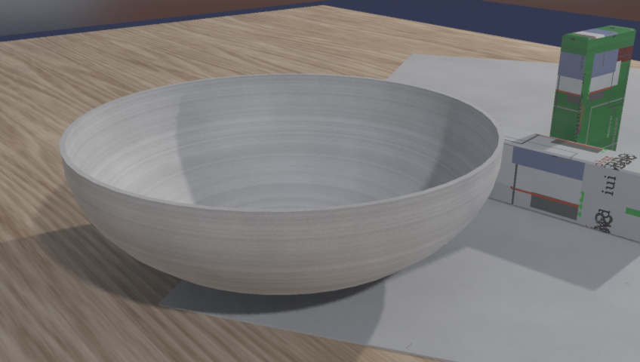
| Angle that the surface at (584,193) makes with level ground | 90 deg |
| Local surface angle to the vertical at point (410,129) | 23 deg |
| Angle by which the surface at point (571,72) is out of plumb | 0 deg |
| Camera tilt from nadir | 68 deg |
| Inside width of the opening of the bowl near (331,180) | 15.2 centimeters |
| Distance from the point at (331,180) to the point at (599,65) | 13.1 centimeters |
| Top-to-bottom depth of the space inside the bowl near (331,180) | 4.9 centimeters |
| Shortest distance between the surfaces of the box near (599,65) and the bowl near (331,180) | 6.2 centimeters |
